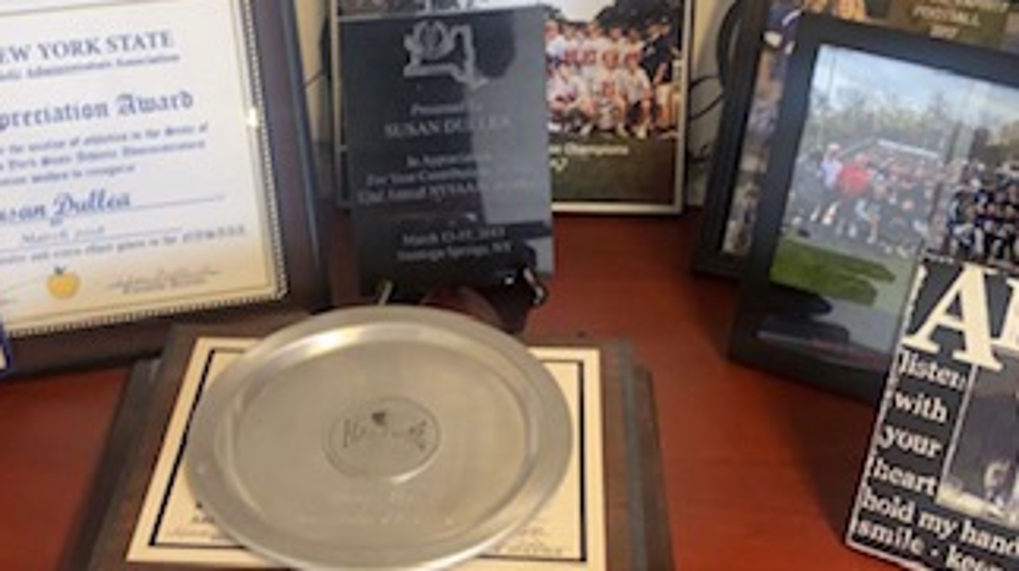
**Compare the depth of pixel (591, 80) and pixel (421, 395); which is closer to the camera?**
pixel (421, 395)

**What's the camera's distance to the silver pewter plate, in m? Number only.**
1.22

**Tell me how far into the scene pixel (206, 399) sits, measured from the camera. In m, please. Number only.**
1.26

